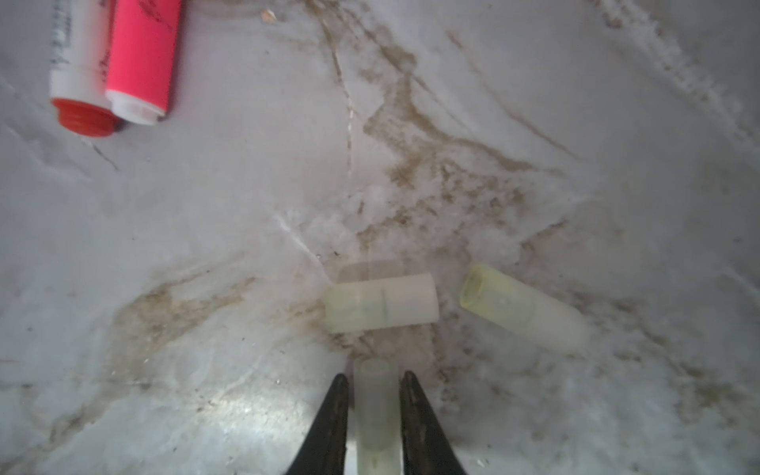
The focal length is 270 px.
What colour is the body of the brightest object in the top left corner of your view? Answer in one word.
Pink
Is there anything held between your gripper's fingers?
Yes, a pale tube-like object.
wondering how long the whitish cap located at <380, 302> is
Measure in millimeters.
41
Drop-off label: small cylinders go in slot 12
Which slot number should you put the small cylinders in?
Slot 12
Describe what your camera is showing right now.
Your dark gripper fingers are around a pale tube-like object above a grey marbled surface with brown veins, where two small pale cylindrical pieces lie nearby and two marker-like objects, one bright pink and one white with a red-orange end, sit in the top left corner.
